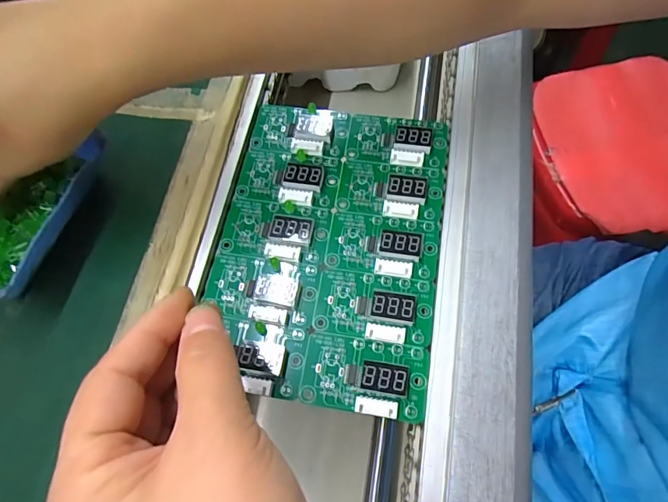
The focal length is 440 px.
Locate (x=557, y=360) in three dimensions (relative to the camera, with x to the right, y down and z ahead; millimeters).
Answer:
(182, 89, 358)

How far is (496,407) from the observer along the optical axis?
202 millimetres

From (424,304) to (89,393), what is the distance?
0.159 metres

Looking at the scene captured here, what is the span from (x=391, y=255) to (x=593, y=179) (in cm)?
50.0

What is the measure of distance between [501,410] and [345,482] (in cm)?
15.0

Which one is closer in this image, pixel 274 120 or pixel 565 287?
pixel 274 120

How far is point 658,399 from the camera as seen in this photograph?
21.9 cm

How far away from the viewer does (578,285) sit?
1.268 feet

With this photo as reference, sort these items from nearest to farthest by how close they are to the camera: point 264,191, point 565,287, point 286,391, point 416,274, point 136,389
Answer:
point 136,389, point 286,391, point 416,274, point 264,191, point 565,287

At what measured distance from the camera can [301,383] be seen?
0.222 metres

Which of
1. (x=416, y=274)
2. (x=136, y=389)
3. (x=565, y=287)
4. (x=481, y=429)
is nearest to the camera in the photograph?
(x=136, y=389)

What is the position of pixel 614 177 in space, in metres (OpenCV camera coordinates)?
(0.388, -0.102, 0.605)

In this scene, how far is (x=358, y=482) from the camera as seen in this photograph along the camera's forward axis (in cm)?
30.3

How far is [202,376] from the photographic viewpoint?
0.144 meters

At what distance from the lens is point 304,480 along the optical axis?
11.76 inches

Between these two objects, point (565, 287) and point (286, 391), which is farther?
point (565, 287)

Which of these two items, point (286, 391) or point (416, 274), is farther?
point (416, 274)

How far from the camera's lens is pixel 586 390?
1.068 ft

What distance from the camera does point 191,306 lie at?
17.5 centimetres

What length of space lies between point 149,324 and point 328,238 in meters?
0.118

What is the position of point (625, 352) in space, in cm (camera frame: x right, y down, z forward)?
(20.6, 7.2, 30.9)

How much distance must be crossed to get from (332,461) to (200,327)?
0.194 metres

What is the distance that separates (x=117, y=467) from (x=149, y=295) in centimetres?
11.5
